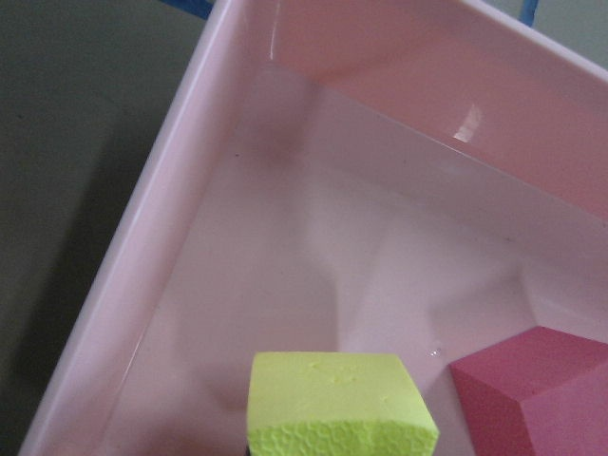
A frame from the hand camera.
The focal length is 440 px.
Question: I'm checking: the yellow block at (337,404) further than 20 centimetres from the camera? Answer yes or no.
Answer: no

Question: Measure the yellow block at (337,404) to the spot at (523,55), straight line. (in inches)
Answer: Straight line: 5.6 inches.

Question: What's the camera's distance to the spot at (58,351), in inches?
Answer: Depth: 8.5 inches.

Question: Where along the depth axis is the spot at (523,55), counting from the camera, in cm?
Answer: I'd estimate 16.4 centimetres.

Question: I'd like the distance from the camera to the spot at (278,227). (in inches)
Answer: Roughly 9.4 inches from the viewpoint.

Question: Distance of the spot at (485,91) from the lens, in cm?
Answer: Roughly 19.3 centimetres from the viewpoint.

